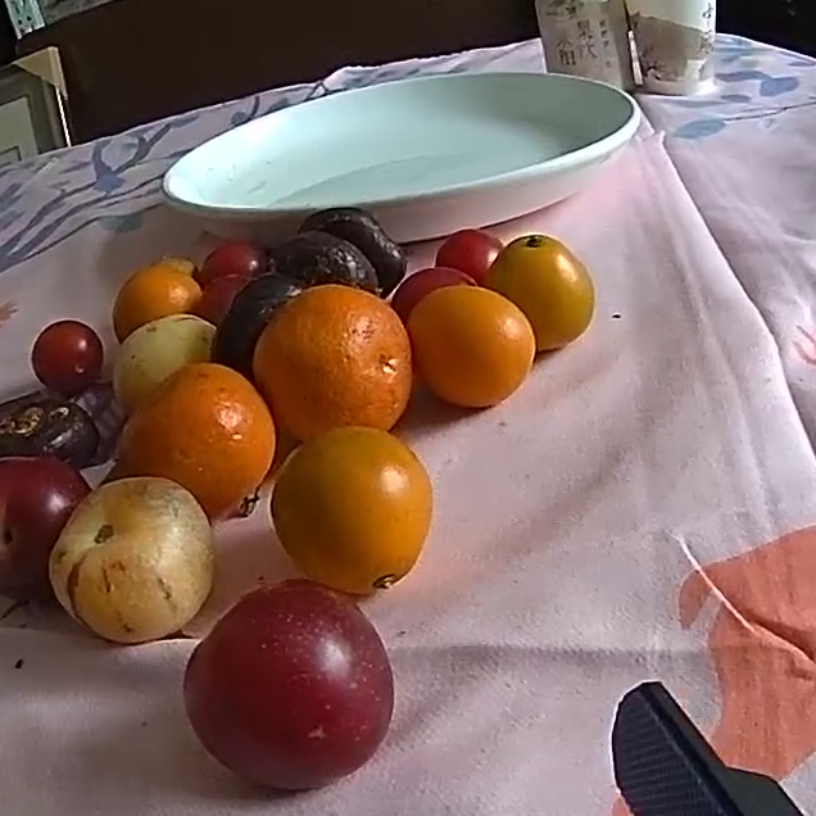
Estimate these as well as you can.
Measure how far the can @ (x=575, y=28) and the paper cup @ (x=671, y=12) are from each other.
2.8 in
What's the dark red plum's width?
1.5 in
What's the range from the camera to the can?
18.0 in
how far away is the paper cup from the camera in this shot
16.6 in
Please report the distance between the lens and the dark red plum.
5.2 in
